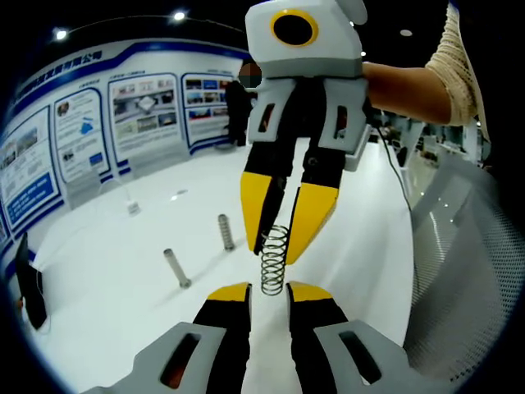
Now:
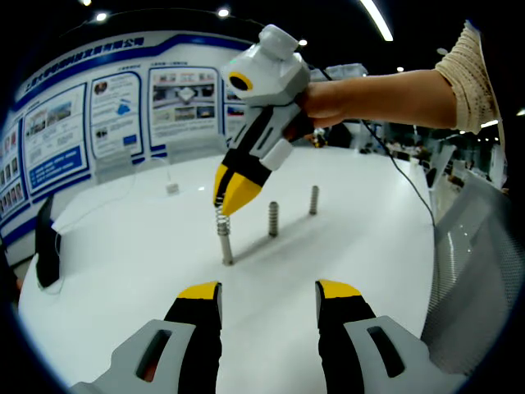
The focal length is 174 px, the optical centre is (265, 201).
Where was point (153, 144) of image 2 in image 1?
[119, 159]
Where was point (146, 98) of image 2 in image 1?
[107, 113]
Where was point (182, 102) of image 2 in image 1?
[143, 112]
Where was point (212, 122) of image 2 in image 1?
[174, 129]
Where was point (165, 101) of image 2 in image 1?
[126, 114]
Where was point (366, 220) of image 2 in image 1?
[333, 215]
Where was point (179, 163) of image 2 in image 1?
[143, 177]
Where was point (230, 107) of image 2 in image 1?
[192, 111]
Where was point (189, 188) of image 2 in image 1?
[149, 205]
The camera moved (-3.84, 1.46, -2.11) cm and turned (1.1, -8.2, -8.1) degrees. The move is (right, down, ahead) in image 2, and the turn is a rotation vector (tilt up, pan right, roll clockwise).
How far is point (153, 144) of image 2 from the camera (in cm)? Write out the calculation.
In image 1: (119, 159)
Lens distortion: too large to triangulate
Estimated depth ≈ 165.3 cm
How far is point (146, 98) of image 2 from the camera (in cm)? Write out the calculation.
In image 1: (107, 113)
Lens distortion: too large to triangulate
Estimated depth ≈ 137.8 cm
